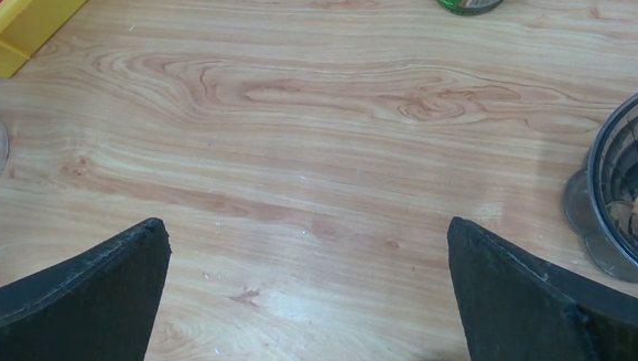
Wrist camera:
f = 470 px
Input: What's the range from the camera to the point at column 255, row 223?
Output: Somewhere near 35.5 cm.
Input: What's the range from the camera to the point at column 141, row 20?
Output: Somewhere near 42.5 cm.
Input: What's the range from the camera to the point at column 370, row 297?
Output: Somewhere near 32.2 cm.
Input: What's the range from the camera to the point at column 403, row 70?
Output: Somewhere near 35.1 cm.
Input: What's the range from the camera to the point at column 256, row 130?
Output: Somewhere near 37.1 cm.
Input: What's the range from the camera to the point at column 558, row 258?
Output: Somewhere near 29.9 cm.
